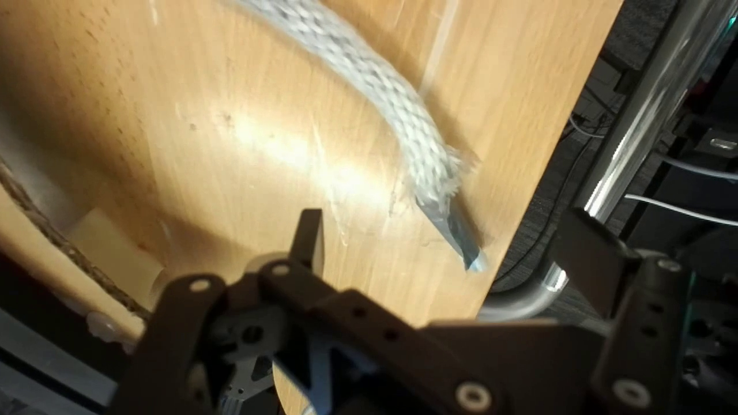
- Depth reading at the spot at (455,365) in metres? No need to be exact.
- 0.07 m
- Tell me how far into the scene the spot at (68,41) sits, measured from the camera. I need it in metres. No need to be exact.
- 0.19 m
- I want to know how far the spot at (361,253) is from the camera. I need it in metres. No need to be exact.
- 0.26 m
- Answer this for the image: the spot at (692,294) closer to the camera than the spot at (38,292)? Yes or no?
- yes
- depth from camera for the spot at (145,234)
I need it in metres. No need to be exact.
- 0.26 m
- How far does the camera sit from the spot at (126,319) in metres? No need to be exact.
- 0.22 m
